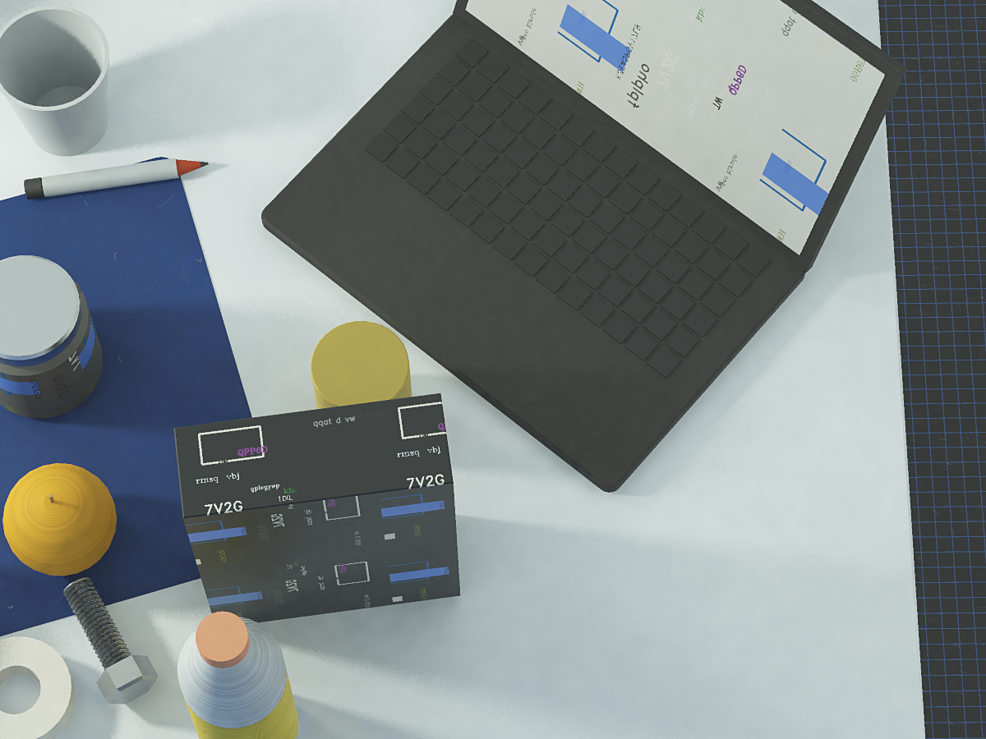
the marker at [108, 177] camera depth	2.05 m
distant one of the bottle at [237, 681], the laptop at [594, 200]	the laptop
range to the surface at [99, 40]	2.02 m
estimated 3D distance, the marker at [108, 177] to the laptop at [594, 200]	0.33 m
